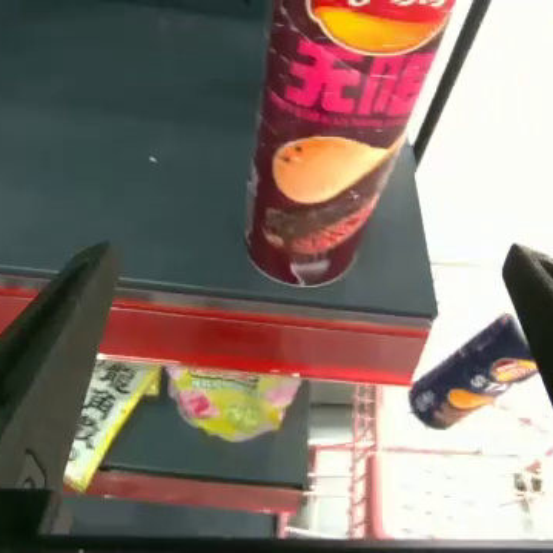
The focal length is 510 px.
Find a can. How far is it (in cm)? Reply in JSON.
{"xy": [352, 46], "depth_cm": 15.9}
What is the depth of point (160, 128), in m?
0.340
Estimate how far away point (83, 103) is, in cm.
34.7
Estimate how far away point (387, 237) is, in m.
0.298
